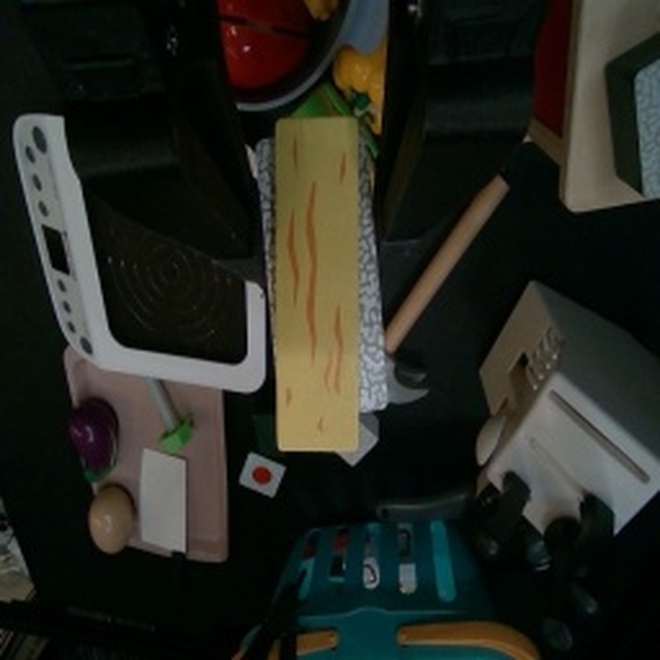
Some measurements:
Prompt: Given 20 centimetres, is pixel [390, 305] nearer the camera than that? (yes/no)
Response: No

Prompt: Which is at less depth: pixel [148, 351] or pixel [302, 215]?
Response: Pixel [302, 215]

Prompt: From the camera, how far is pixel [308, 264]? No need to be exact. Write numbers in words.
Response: Nine centimetres

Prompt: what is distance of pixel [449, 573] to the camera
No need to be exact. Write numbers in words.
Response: Thirty-four centimetres

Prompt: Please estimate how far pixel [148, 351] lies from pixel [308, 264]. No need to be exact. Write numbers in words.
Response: Twenty-six centimetres

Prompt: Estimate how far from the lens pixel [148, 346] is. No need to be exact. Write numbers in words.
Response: Thirty-two centimetres

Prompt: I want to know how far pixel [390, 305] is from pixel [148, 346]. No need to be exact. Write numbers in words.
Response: Nineteen centimetres

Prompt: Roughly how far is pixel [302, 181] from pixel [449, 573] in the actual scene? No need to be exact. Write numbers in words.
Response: Thirty-two centimetres

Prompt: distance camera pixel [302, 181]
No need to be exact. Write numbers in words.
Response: Nine centimetres

